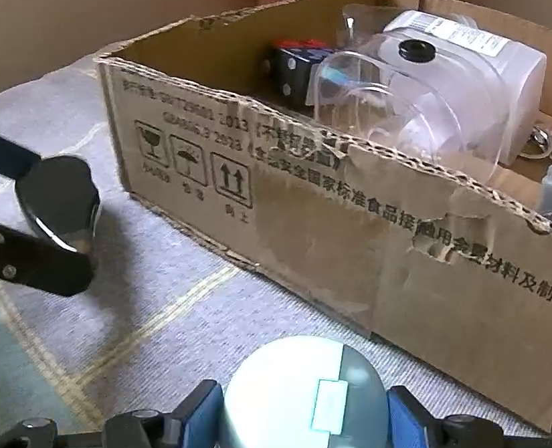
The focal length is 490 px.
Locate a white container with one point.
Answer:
(476, 67)

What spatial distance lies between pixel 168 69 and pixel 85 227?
0.096 metres

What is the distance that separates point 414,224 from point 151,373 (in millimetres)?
108

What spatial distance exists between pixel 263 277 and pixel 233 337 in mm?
33

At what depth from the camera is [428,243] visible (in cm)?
14.4

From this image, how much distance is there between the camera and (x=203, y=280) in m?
0.212

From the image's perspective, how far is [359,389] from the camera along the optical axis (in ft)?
0.380

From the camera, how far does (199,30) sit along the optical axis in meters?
0.251

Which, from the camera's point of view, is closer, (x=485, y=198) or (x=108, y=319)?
(x=485, y=198)

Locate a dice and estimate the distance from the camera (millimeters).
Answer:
[294, 71], 269 millimeters

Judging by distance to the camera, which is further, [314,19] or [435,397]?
[314,19]

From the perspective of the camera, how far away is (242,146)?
0.175 meters

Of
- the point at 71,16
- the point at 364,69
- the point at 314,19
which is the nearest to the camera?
the point at 364,69

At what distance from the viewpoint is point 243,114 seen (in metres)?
0.167

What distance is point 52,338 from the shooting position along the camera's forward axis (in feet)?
0.617

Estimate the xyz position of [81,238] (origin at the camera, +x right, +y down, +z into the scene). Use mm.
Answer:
(-78, 4, 191)

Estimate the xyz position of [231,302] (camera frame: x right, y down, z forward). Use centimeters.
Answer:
(-1.8, 3.2, 20.3)

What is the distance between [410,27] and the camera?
0.815 ft

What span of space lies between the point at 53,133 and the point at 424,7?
28.1 centimetres
